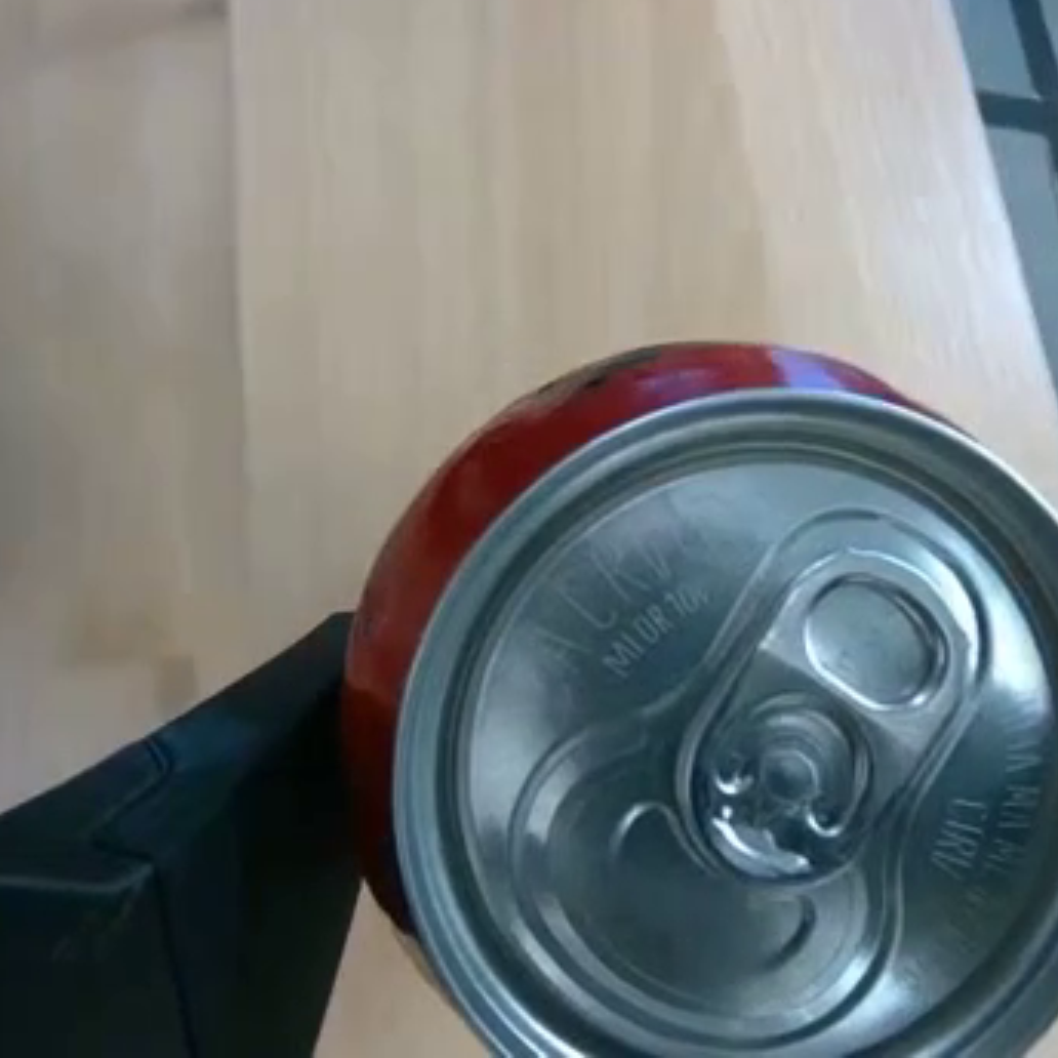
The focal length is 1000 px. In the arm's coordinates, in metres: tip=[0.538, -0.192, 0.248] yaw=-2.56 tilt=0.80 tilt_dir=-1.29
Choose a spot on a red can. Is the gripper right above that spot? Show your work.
Red can: at (711, 705)
Spot straight below the gripper: (728, 663)
Error right in the image ~ -0.014 m
Error up in the image ~ -0.011 m
Image right, in the arm's axes = (cos(yaw), sin(yaw)) = (cos(-2.56), sin(-2.56)) = (-0.836, -0.549)
Image up, in the arm's axes = (-sin(yaw), cos(yaw)) = (0.549, -0.836)
Move = error right * image right + error up * image up = -0.014 * (-0.836, -0.549) + (-0.011) * (0.549, -0.836) = (0.006, 0.017) m
Target = tip + move = (0.538, -0.192) + (0.006, 0.017) = (0.544, -0.175) m
Distance to move = sqrt(0.006**2 + 0.017**2) = 0.018 m
Lined up (within 0.02 m)? 0.018 < 0.02, so yes
